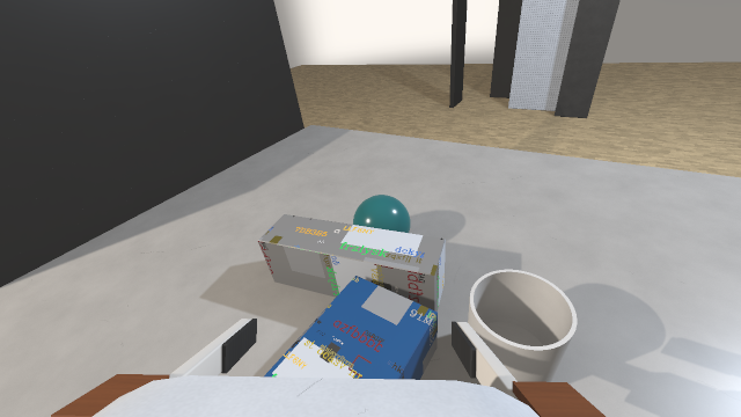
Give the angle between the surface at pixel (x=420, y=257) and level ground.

0 degrees

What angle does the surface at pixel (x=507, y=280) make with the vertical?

1 degree

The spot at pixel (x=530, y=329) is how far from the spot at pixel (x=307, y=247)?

8 inches

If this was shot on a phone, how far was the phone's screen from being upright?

34 degrees

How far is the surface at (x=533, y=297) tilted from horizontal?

89 degrees

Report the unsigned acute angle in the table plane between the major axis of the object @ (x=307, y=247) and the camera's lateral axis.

22 degrees

